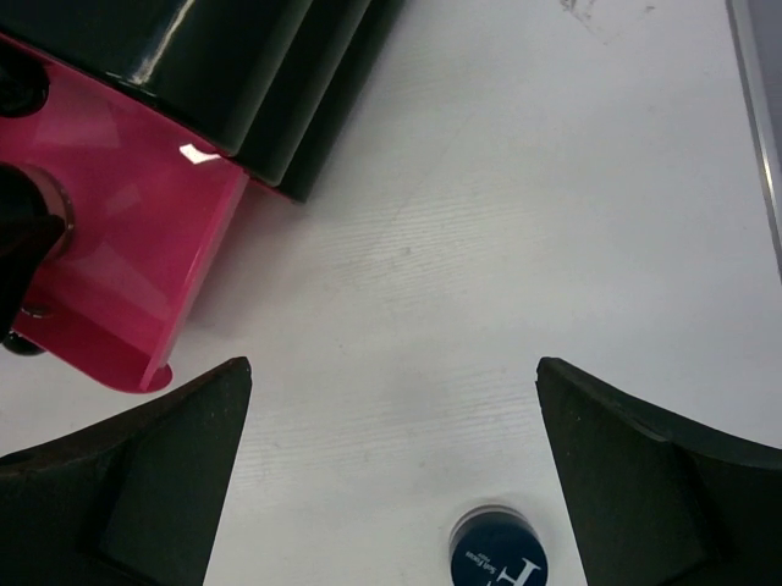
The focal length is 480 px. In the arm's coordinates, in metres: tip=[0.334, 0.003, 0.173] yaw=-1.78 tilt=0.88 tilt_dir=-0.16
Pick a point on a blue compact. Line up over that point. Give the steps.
Blue compact: at (495, 556)
Where the gripper would land: (411, 338)
Error right in the image ~ 0.053 m
Error up in the image ~ -0.140 m
Image right, in the arm's axes = (cos(yaw), sin(yaw)) = (cos(-1.78), sin(-1.78)) = (-0.208, -0.978)
Image up, in the arm's axes = (-sin(yaw), cos(yaw)) = (0.978, -0.208)
Move = error right * image right + error up * image up = 0.053 * (-0.208, -0.978) + (-0.140) * (0.978, -0.208) = (-0.148, -0.023) m
Goal = tip + move = (0.334, 0.003) + (-0.148, -0.023) = (0.186, -0.020) m
Length of the move = sqrt((-0.148)**2 + (-0.023)**2) = 0.150 m
Lined up already (within 0.02 m)? 0.150 >= 0.02, so no
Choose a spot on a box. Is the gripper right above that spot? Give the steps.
Box: at (244, 61)
Where the gripper would land: (411, 338)
Error right in the image ~ -0.054 m
Error up in the image ~ 0.112 m
Image right, in the arm's axes = (cos(yaw), sin(yaw)) = (cos(-1.78), sin(-1.78)) = (-0.208, -0.978)
Image up, in the arm's axes = (-sin(yaw), cos(yaw)) = (0.978, -0.208)
Move = error right * image right + error up * image up = -0.054 * (-0.208, -0.978) + 0.112 * (0.978, -0.208) = (0.121, 0.030) m
Goal = tip + move = (0.334, 0.003) + (0.121, 0.030) = (0.455, 0.033) m
Length of the move = sqrt(0.121**2 + 0.030**2) = 0.125 m
Lined up (within 0.02 m)? 0.125 >= 0.02, so no
